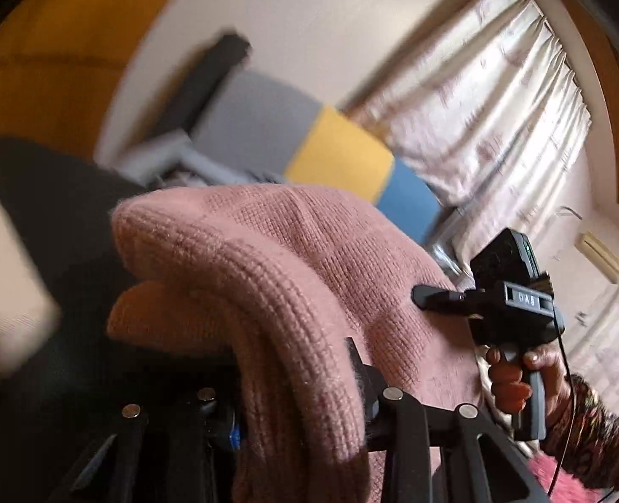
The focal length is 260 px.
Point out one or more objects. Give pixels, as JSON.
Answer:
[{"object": "folded pink knit sweater", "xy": [287, 284]}]

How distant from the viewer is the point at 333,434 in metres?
0.065

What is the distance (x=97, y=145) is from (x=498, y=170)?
219.2cm

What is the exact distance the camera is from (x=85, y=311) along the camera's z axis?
0.167 meters

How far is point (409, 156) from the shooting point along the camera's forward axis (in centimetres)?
116.2

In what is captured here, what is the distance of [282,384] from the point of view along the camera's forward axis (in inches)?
3.00

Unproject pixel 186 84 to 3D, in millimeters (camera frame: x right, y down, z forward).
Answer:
(-461, -663, 775)

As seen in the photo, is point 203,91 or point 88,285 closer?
point 88,285

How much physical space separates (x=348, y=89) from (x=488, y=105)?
78.3 centimetres

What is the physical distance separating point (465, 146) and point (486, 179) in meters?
0.294

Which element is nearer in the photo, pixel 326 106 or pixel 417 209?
pixel 326 106

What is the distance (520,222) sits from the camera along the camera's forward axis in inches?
55.98

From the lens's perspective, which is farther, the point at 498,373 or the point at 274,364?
the point at 498,373

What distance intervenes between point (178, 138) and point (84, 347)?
0.777m

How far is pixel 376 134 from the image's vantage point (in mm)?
1092

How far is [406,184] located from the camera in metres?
1.110

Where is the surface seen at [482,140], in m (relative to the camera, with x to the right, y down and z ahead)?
(0.952, -0.636, 1.111)

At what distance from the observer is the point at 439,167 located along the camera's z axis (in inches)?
46.68
